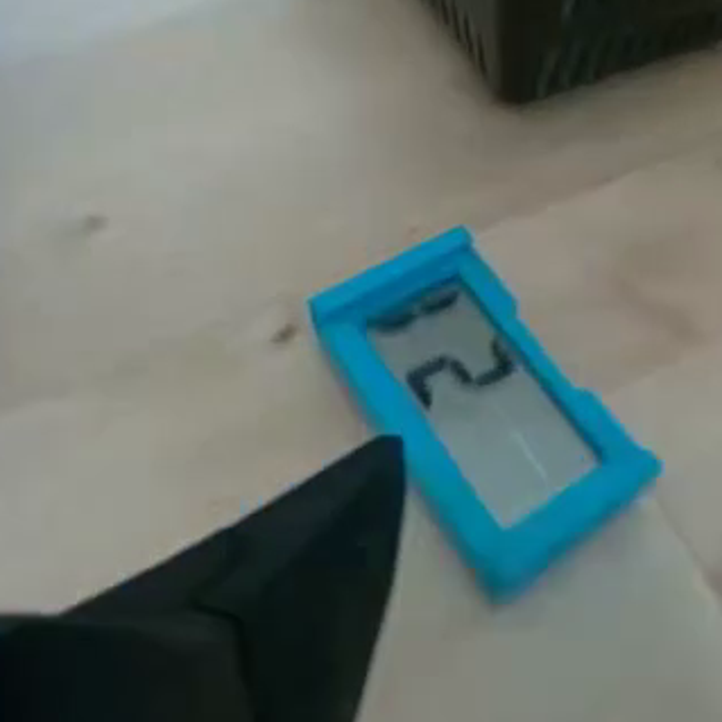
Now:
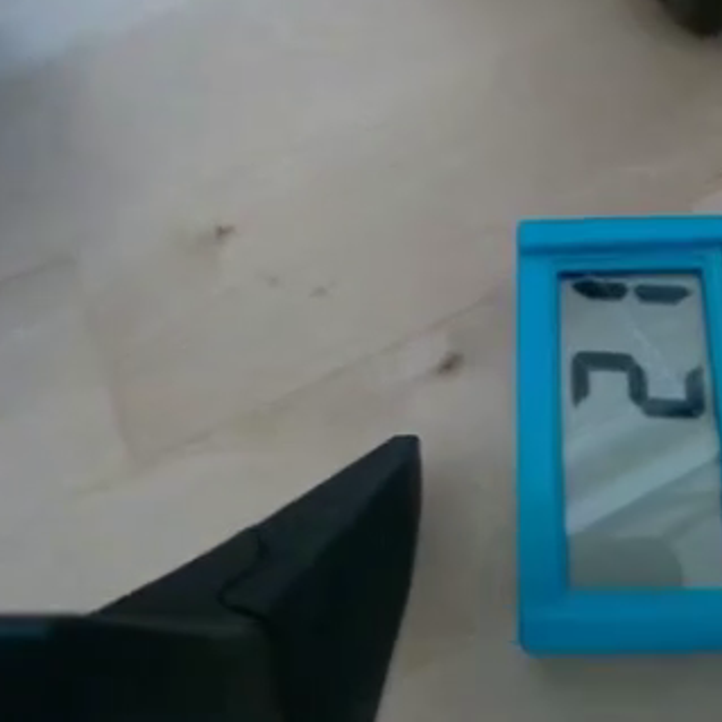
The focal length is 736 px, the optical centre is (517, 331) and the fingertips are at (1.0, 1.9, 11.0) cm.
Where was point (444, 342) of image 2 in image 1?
[282, 315]
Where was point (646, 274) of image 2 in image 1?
[423, 294]
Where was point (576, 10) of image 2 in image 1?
[415, 79]
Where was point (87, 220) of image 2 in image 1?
out of view
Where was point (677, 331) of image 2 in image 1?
[466, 322]
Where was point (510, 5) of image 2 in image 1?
[362, 69]
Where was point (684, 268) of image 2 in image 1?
[446, 278]
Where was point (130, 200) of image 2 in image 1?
[8, 192]
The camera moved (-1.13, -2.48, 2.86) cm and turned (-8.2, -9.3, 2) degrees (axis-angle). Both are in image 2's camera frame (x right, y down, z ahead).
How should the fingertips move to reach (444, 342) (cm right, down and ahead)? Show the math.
Match in image 1: (282, 315)
Lens distortion: small
Corrected for the turn = (282, 315) rotated by (8.2, 9.3, -2) degrees = (404, 217)
Parallax in y = 217 - 342 = -125 px
Pixels from centre = 217 - 331 = -114 px
Depth = (focal length * move down - pixels from centre * move ahead) / parallax = (736 * (-2.48) - (-114) * 2.86) / (-125) = (-1825.28 - (-326.04)) / (-125) = -1499.24 / (-125) = 12.0 cm
Right of the camera = (x - centre x) * depth / focal length = (444 - 517) * 12.0 / 736 = -1.2 cm
Down from the camera = (y - centre y) * depth / focal length = (342 - 331) * 12.0 / 736 = 0.2 cm
From the fingertips = (right, down, depth) - fingertips = (-1.2, 0.2, 12.0) - (1.0, 1.9, 11.0) = (-2.2, -1.7, 1.0) cm
Between the fingers? no
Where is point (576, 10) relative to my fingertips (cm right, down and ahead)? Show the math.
Match in image 1: (415, 79)
Lens distortion: small
Corrected for the turn = (415, 79) rotated by (8.2, 9.3, -2) degrees = (522, -40)
Parallax in x = 522 - 576 = -54 px
Pixels from centre = 522 - 517 = 5 px
Depth = (focal length * move right - pixels from centre * move ahead) / parallax = (736 * (-1.13) - 5 * 2.86) / (-54) = (-831.68 - 14.3) / (-54) = -845.98 / (-54) = 15.7 cm
Right of the camera = (x - centre x) * depth / focal length = (576 - 517) * 15.7 / 736 = 1.3 cm
Down from the camera = (y - centre y) * depth / focal length = (10 - 331) * 15.7 / 736 = -6.8 cm
From the fingertips = (right, down, depth) - fingertips = (1.3, -6.8, 15.7) - (1.0, 1.9, 11.0) = (0.3, -8.7, 4.7) cm
Between the fingers? no
